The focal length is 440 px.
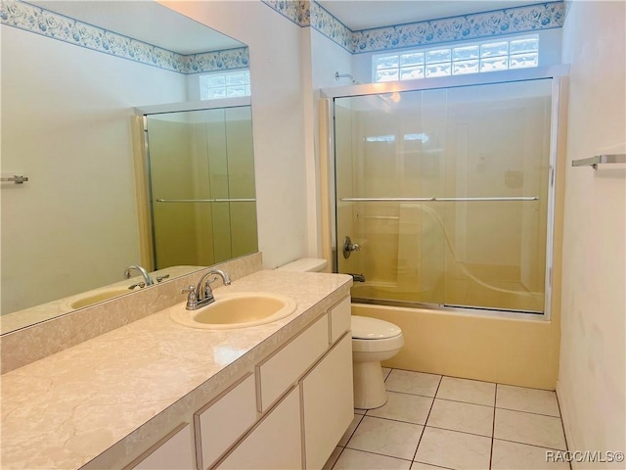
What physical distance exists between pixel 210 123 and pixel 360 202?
64.5 inches

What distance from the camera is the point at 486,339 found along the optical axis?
108 inches

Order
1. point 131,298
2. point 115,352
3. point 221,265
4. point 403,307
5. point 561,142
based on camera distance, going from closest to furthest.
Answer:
point 115,352
point 131,298
point 221,265
point 561,142
point 403,307

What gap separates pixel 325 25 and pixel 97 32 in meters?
1.91

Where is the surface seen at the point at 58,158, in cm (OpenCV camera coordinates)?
(-78, -23, 134)

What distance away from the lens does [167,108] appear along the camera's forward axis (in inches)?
71.2

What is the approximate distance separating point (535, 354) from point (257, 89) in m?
2.23

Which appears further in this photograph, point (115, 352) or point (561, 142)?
point (561, 142)

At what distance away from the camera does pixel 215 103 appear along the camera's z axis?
212 cm

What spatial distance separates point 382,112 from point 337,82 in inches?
15.9

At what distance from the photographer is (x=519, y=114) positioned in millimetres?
3074

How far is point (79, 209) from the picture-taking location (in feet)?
4.66

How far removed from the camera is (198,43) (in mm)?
1964

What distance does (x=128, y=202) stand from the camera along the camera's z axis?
1.61 metres

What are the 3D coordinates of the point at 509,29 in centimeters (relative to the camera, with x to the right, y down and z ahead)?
(143, -149, 321)

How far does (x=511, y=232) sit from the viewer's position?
3.28 m

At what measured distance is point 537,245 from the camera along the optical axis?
10.0 feet

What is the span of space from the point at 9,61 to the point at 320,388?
4.92ft

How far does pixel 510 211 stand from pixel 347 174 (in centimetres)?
123

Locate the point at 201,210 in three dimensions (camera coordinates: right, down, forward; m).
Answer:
(-0.52, -0.12, 2.05)

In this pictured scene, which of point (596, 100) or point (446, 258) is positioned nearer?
point (596, 100)

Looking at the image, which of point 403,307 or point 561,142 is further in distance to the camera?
point 403,307

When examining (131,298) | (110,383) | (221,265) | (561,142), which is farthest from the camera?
(561,142)
